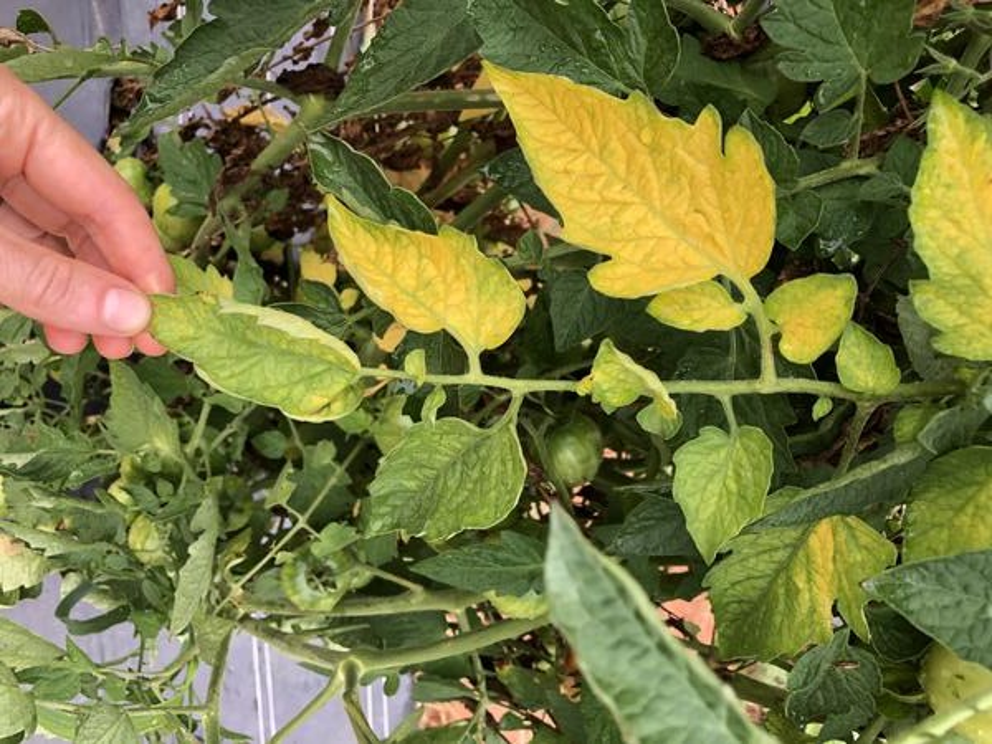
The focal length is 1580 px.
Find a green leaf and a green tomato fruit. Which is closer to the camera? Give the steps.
Green leaf: pixel (262, 356), depth ≈ 56.2 cm
Green tomato fruit: pixel (576, 450), depth ≈ 72.9 cm
Compare the depths: 56.2 < 72.9
Closer: green leaf
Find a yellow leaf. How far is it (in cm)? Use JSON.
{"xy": [642, 186], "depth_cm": 53.4}
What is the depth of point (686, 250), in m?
0.544
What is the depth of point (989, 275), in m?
0.523
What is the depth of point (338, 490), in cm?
85.7
